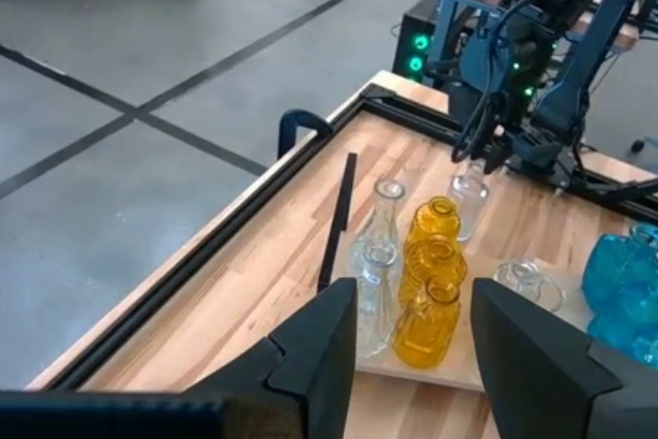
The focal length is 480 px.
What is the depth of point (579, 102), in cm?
77.3
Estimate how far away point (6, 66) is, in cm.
229.9
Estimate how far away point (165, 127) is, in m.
2.192
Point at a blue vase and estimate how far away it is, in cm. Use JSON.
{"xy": [624, 263], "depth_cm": 57.8}
